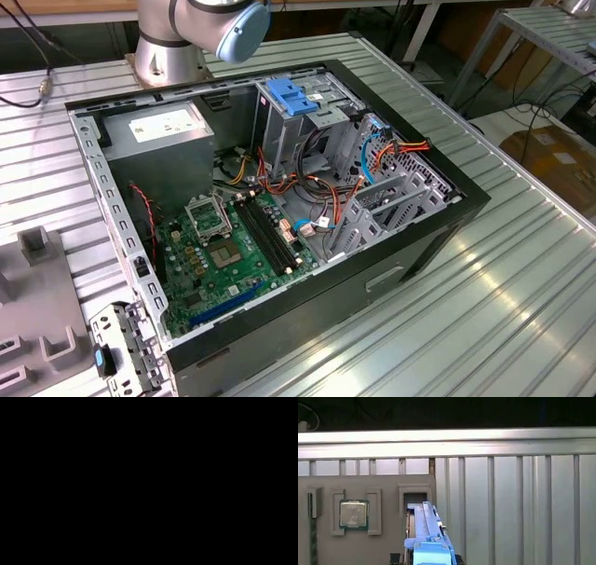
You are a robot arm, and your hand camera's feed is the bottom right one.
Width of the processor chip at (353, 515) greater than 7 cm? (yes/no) no
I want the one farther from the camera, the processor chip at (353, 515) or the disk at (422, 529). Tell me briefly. The farther one is the processor chip.
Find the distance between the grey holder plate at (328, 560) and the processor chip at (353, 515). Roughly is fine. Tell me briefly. ~7 cm
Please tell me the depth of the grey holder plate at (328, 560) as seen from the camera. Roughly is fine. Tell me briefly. It's roughly 36 cm from the lens.
